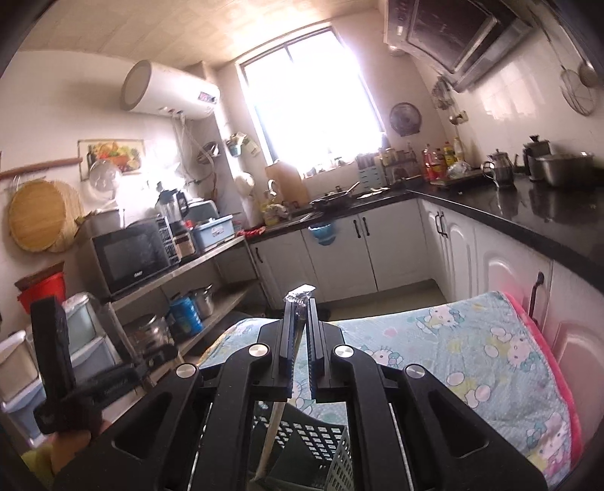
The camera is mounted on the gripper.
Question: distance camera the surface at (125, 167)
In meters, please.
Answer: 1.17 metres

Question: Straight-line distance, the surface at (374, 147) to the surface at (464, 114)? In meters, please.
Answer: 0.89 metres

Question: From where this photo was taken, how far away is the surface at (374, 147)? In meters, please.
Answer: 1.85 metres

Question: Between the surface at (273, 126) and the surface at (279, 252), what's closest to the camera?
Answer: the surface at (279, 252)

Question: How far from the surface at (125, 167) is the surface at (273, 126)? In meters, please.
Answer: 1.47 metres

